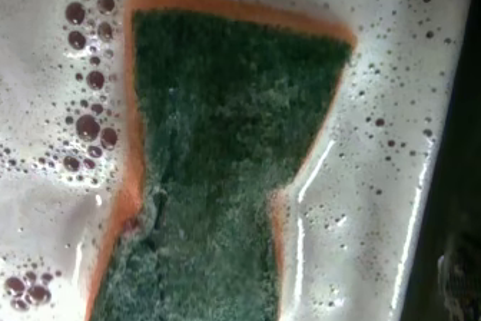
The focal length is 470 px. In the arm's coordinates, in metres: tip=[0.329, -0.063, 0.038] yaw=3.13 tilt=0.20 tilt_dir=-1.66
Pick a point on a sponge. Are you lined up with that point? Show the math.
Sponge: pixel (235, 65)
Where the gripper would land: (210, 201)
Error right in the image ≈ 0.006 m
Error up in the image ≈ 0.036 m
Image right, in the arm's axes = (cos(yaw), sin(yaw)) = (cos(3.13), sin(3.13)) = (-1.000, 0.012)
Image up, in the arm's axes = (-sin(yaw), cos(yaw)) = (-0.012, -1.000)
Move = error right × image right + error up × image up = 0.006 × (-1.000, 0.012) + 0.036 × (-0.012, -1.000) = (-0.006, -0.036) m
Target = tip + move = (0.329, -0.063) + (-0.006, -0.036) = (0.323, -0.099) m
Length of the move = √((-0.006)² + (-0.036)²) = 0.036 m
Lined up (within 0.02 m)? 0.036 ≥ 0.02, so no
